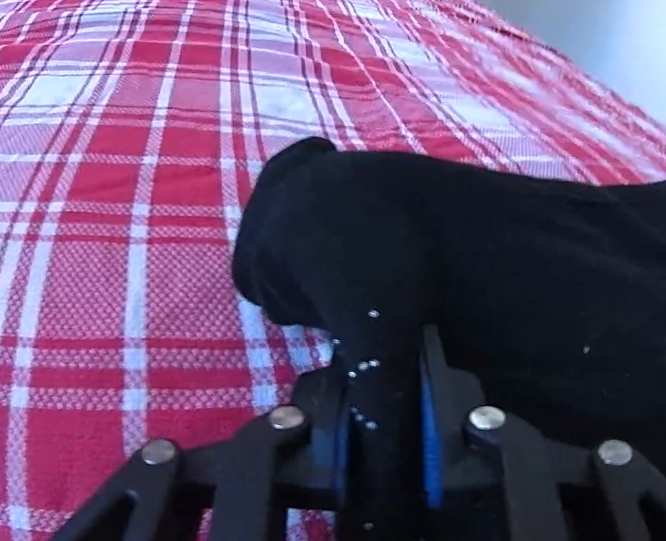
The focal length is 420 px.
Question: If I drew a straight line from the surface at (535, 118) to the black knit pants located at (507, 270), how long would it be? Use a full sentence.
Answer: A straight line from the surface at (535, 118) to the black knit pants located at (507, 270) would be 27.8 cm long.

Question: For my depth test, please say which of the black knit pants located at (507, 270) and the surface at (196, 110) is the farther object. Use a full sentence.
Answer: Between the black knit pants located at (507, 270) and the surface at (196, 110), the more distant from the lens is the surface at (196, 110).

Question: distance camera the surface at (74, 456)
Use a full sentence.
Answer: From the viewpoint of this photo, the surface at (74, 456) is 9.9 cm away.

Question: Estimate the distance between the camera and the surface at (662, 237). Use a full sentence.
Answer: The camera's distance to the surface at (662, 237) comes out to 17.3 cm.

